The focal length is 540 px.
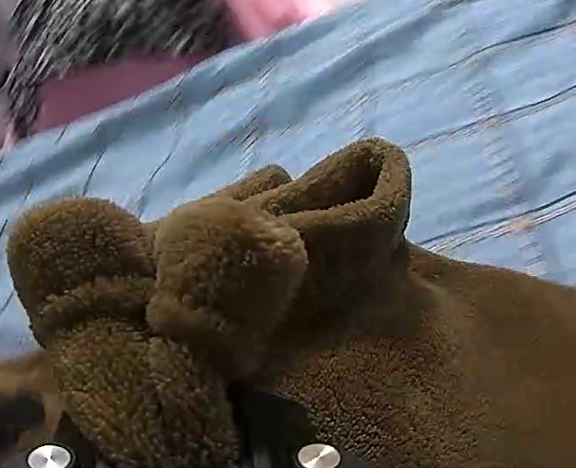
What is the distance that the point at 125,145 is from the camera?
714 millimetres

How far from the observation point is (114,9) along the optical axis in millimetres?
1053

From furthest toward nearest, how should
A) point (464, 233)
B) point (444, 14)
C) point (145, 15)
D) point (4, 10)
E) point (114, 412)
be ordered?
point (4, 10) > point (145, 15) > point (444, 14) > point (464, 233) > point (114, 412)

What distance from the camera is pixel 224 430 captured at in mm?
87

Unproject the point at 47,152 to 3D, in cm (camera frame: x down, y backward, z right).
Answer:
(-13.0, -77.2, -37.3)

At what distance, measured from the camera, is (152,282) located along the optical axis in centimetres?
9.8

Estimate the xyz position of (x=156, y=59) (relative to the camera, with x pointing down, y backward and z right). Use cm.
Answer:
(-37.4, -107.8, -27.2)

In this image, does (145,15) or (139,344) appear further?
(145,15)

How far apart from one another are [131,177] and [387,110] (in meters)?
0.328

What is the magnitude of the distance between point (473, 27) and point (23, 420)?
59.0 centimetres

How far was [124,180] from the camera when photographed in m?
0.653

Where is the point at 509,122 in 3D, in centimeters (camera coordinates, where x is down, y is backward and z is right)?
(-9.5, -44.0, 20.0)

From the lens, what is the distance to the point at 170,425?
0.083 meters

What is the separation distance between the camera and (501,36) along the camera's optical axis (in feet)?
1.762

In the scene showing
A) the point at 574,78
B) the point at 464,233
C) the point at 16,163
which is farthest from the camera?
the point at 16,163

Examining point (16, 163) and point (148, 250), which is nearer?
point (148, 250)

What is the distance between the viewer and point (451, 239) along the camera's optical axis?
37.3 centimetres

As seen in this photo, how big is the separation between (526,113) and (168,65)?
835 mm

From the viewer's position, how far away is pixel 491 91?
0.484 m

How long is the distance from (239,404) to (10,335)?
1.599 feet

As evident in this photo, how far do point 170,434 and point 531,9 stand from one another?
0.624 metres

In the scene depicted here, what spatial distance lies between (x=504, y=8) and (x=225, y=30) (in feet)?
2.153

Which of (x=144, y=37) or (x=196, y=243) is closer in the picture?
(x=196, y=243)
